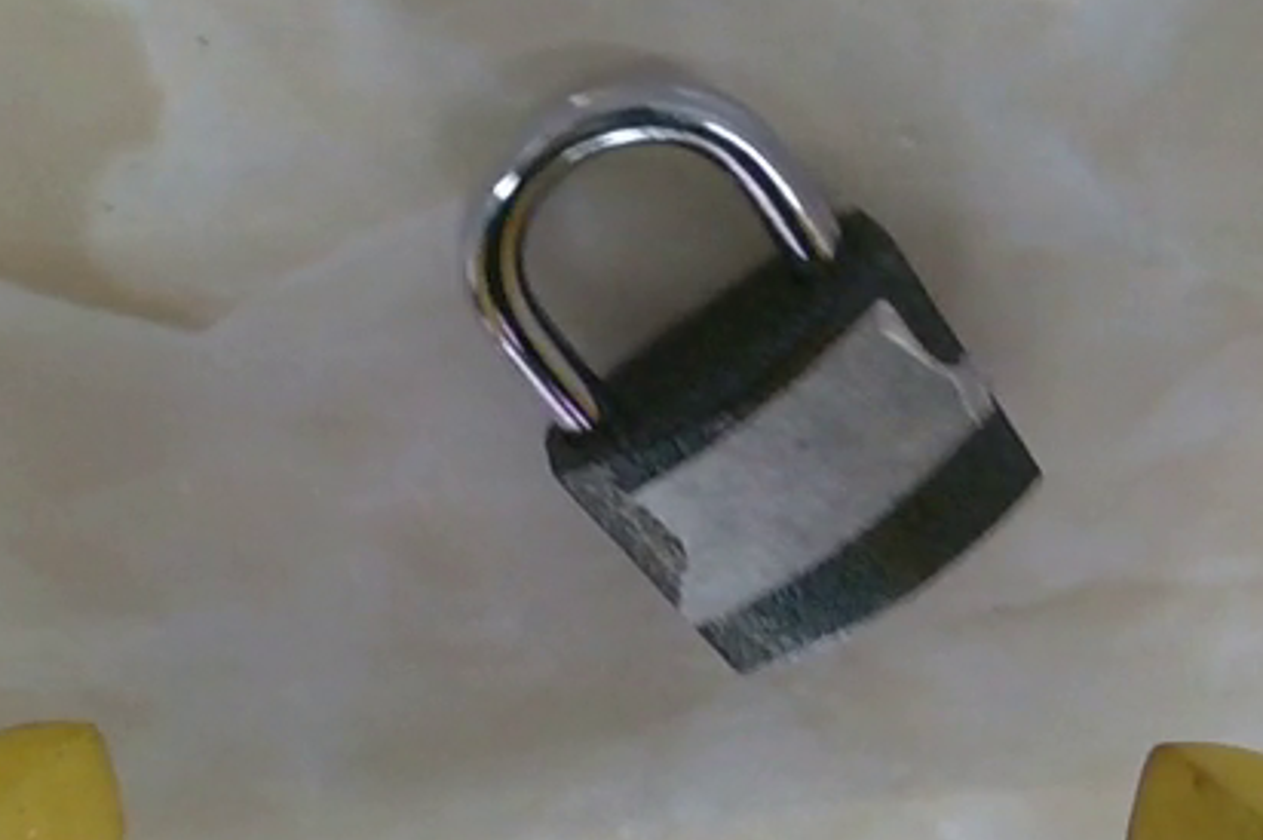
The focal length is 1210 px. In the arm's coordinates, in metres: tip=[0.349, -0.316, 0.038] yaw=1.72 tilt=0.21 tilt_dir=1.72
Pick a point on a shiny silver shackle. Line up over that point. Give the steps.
Shiny silver shackle: at (639, 114)
Going straight down, the gripper lands at: (578, 617)
Error right in the image ≈ 0.005 m
Error up in the image ≈ 0.048 m
Image right, in the arm's axes = (cos(yaw), sin(yaw)) = (cos(1.72), sin(1.72)) = (-0.149, 0.989)
Image up, in the arm's axes = (-sin(yaw), cos(yaw)) = (-0.989, -0.149)
Move = error right × image right + error up × image up = 0.005 × (-0.149, 0.989) + 0.048 × (-0.989, -0.149) = (-0.048, -0.002) m
Target = tip + move = (0.349, -0.316) + (-0.048, -0.002) = (0.301, -0.318) m
Distance to move = √((-0.048)² + (-0.002)²) = 0.048 m
Lined up to begin with (within 0.02 m)? 0.048 ≥ 0.02, so no
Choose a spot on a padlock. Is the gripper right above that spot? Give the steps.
Padlock: at (792, 467)
Going straight down, the gripper lands at: (578, 617)
Error right in the image ≈ 0.015 m
Error up in the image ≈ 0.022 m
Image right, in the arm's axes = (cos(yaw), sin(yaw)) = (cos(1.72), sin(1.72)) = (-0.149, 0.989)
Image up, in the arm's axes = (-sin(yaw), cos(yaw)) = (-0.989, -0.149)
Move = error right × image right + error up × image up = 0.015 × (-0.149, 0.989) + 0.022 × (-0.989, -0.149) = (-0.024, 0.012) m
Target = tip + move = (0.349, -0.316) + (-0.024, 0.012) = (0.325, -0.304) m
Distance to move = √((-0.024)² + 0.012²) = 0.027 m
Lined up (within 0.02 m)? 0.027 ≥ 0.02, so no
